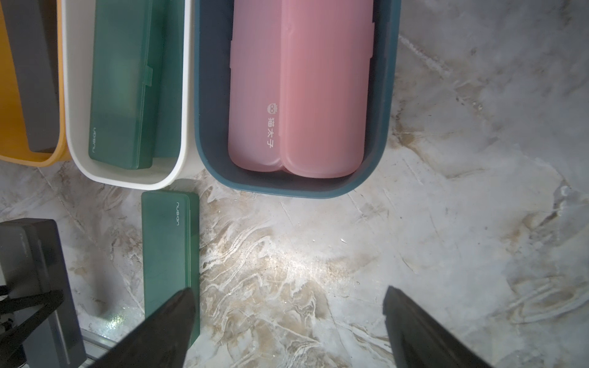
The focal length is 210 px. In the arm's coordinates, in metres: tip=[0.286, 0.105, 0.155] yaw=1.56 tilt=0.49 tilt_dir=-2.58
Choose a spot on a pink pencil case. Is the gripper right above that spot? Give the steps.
Pink pencil case: pixel (301, 44)
Spot straight below the gripper: (326, 224)
Gap right in the image: about -0.016 m
Gap up in the image: about 0.153 m
Image right, in the arm's axes = (cos(yaw), sin(yaw)) = (cos(1.56), sin(1.56)) = (0.011, 1.000)
Image up, in the arm's axes = (-sin(yaw), cos(yaw)) = (-1.000, 0.011)
Move = gap right * image right + gap up * image up = -0.016 * (0.011, 1.000) + 0.153 * (-1.000, 0.011) = (-0.153, -0.014) m
Target = tip + move = (0.286, 0.105) + (-0.153, -0.014) = (0.133, 0.091) m
Length of the move = sqrt((-0.153)^2 + (-0.014)^2) = 0.154 m
Lined up (within 0.02 m)? 0.154 >= 0.02, so no
